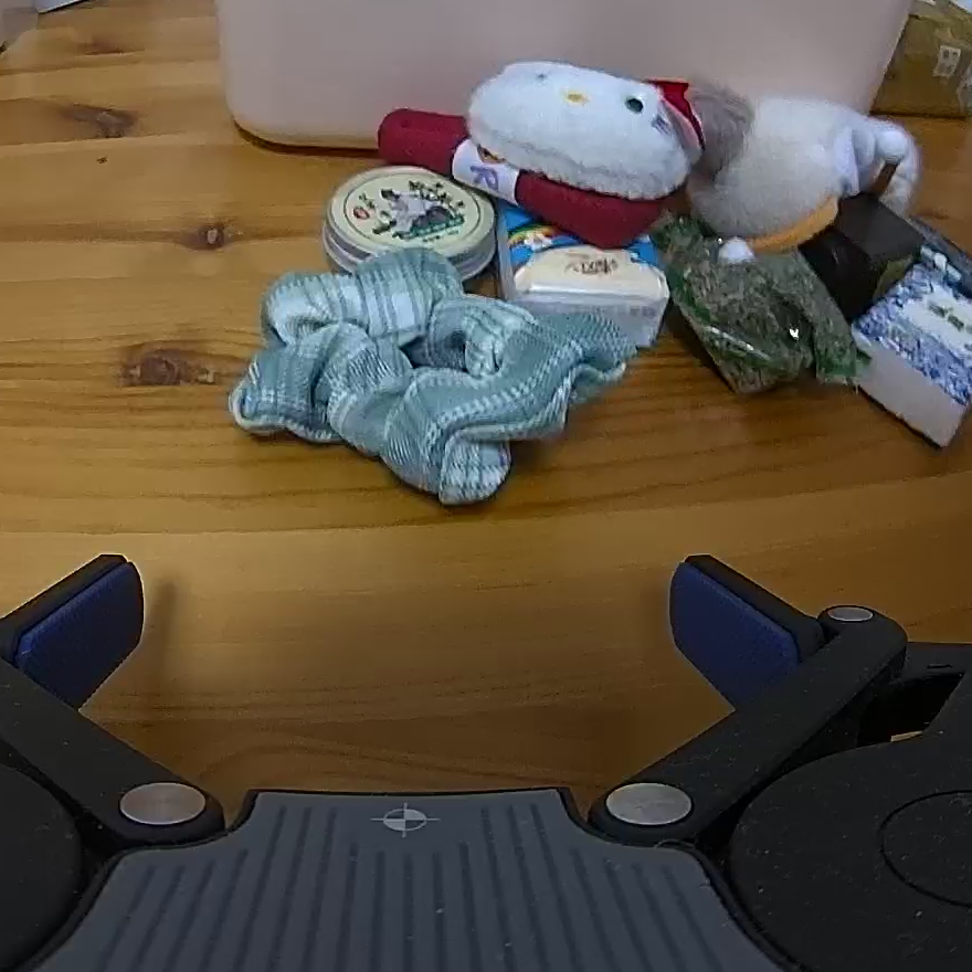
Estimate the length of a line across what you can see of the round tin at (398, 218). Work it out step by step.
Actual size ≈ 5.2 cm
Edges: (322, 214), (493, 225)
Size in the image = √((493 - 322)² + (225 - 214)²) = 171 px
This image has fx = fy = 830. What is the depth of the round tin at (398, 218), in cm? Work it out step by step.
Depth = focal length · actual size / size in the image = 830 · 5.2 / 171 = 25.2 cm
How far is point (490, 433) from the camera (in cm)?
17.3
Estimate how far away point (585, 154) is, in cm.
22.3
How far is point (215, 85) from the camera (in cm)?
35.9
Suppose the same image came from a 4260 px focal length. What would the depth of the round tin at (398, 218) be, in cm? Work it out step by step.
Depth = focal length · actual size / size in the image = 4260 · 5.2 / 171 = 129.5 cm
